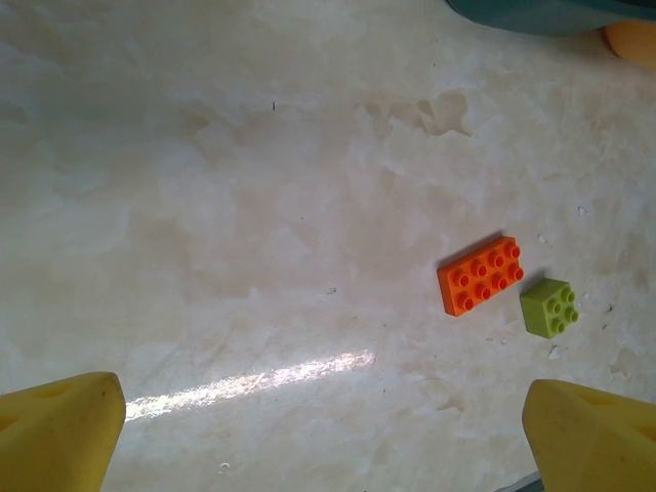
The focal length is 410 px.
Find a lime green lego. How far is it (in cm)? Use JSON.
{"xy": [549, 312], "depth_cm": 28.3}
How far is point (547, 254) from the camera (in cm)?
30.4
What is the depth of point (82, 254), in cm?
16.6
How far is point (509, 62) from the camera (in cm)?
26.3
